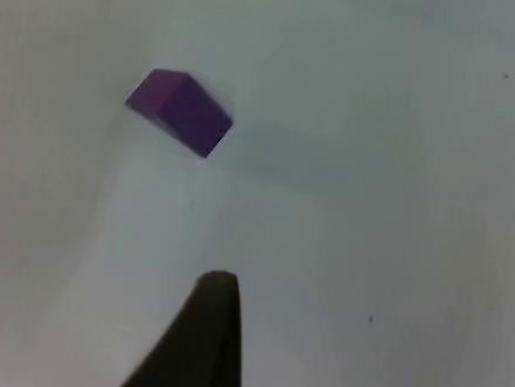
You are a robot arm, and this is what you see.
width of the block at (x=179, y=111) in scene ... 3.2 cm
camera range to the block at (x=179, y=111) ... 38.2 cm
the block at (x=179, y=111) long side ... 5.8 cm
